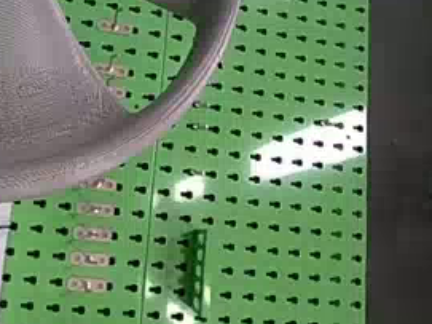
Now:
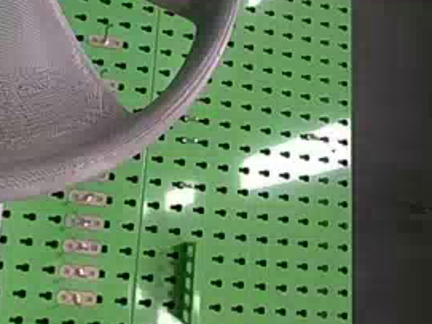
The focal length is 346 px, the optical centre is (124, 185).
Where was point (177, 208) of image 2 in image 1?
[188, 195]
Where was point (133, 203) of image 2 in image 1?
[143, 190]
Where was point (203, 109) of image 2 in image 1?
[214, 95]
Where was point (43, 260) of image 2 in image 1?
[54, 247]
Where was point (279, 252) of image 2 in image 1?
[291, 240]
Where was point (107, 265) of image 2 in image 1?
[117, 252]
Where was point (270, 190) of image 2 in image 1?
[282, 177]
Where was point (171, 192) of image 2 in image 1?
[181, 179]
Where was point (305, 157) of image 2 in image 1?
[319, 143]
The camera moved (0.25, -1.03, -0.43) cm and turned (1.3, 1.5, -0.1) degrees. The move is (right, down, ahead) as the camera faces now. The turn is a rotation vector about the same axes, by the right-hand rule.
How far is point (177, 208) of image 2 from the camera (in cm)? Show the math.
In image 1: (188, 195)
Lens distortion: small
With the camera's turn undone = (188, 195) rotated by (-1.3, -1.5, 0.1) degrees = (179, 203)
Shift in y = 203 - 208 = -5 px, too small to triangulate
Estimated depth ≈ 75.2 cm
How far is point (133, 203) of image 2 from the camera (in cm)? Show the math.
In image 1: (143, 190)
Lens distortion: small
With the camera's turn undone = (143, 190) rotated by (-1.3, -1.5, 0.1) degrees = (134, 198)
Shift in y = 198 - 203 = -5 px, too small to triangulate
Estimated depth ≈ 73.1 cm
